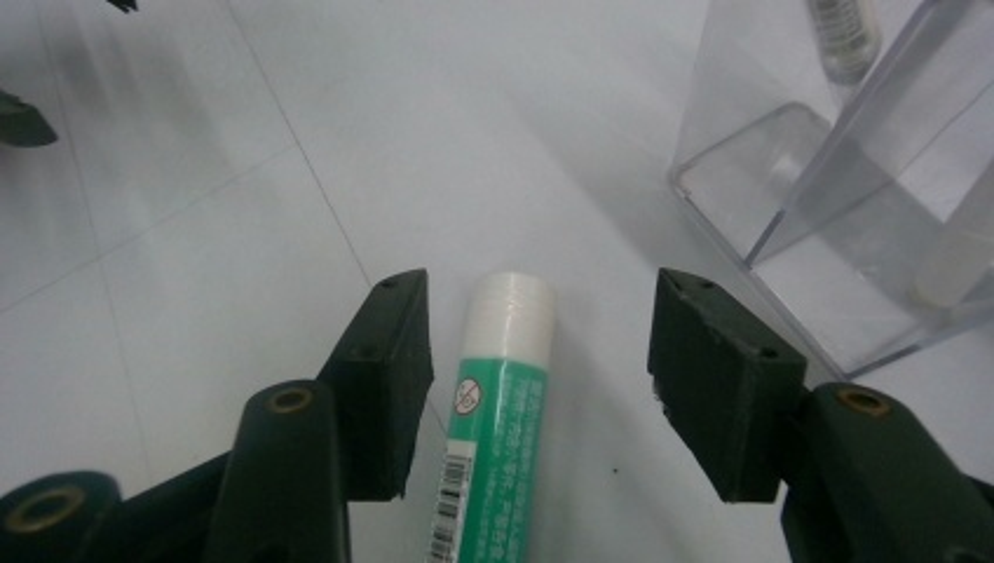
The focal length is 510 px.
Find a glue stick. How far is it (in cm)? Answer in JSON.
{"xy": [498, 404], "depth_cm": 13.1}
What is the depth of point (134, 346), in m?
0.186
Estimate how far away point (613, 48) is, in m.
0.201
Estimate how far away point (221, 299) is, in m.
0.187
